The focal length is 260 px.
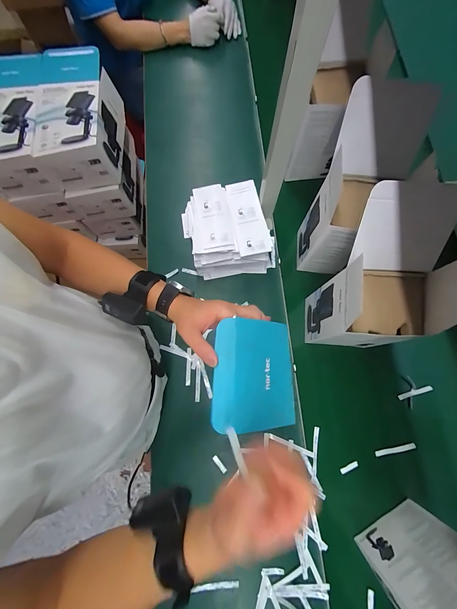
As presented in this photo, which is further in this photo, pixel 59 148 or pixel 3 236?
pixel 59 148

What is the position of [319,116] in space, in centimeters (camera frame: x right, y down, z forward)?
(19.4, -40.4, 55.8)

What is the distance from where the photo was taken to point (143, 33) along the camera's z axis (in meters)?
0.840

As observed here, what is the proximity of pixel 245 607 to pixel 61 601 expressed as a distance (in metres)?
0.448

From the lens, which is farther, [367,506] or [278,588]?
[367,506]

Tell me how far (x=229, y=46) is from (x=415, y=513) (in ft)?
4.593

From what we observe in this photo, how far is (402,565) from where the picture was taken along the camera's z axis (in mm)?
448

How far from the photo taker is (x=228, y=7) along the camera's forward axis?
2.797 feet

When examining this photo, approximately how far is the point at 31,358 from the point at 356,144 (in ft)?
1.915

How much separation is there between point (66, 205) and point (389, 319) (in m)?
0.835

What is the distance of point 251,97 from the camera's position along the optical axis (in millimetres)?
873

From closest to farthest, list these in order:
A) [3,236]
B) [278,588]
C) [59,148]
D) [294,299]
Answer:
1. [3,236]
2. [278,588]
3. [59,148]
4. [294,299]

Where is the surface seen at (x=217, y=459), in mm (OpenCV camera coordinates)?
(-25, 343, 574)

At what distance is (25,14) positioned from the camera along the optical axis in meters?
1.168

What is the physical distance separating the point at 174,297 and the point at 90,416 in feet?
0.612

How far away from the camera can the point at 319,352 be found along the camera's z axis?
0.772m

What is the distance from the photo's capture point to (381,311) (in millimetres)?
446

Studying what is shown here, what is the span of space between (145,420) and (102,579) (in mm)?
216

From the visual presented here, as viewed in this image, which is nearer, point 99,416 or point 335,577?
point 99,416

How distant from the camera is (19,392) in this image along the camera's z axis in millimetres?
237

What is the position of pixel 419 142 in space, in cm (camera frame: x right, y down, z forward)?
(31.3, -26.6, 42.7)

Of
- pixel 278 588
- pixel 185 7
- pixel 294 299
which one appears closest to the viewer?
pixel 278 588

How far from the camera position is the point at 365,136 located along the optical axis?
0.457 m
